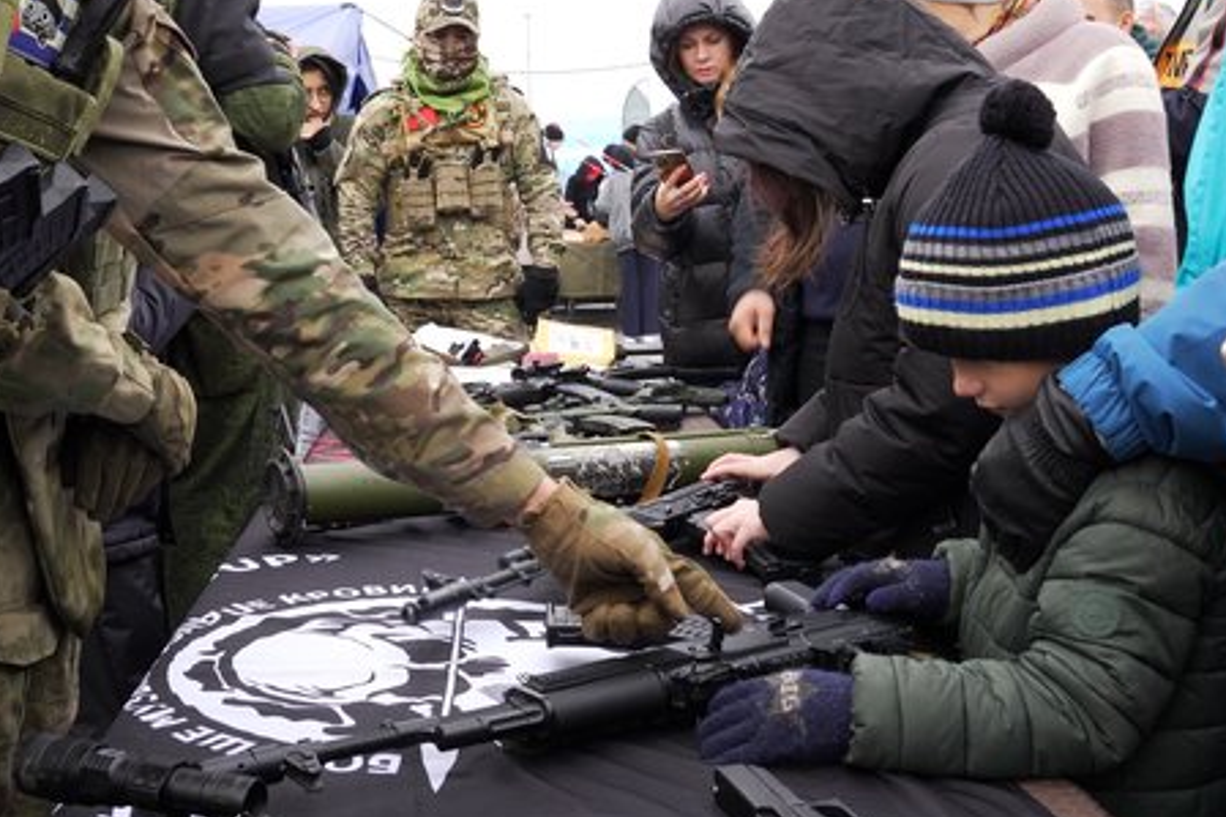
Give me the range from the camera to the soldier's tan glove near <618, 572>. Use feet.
About 5.7 feet

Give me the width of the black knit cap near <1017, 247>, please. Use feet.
About 0.7 feet

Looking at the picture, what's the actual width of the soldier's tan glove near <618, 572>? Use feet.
About 0.4 feet

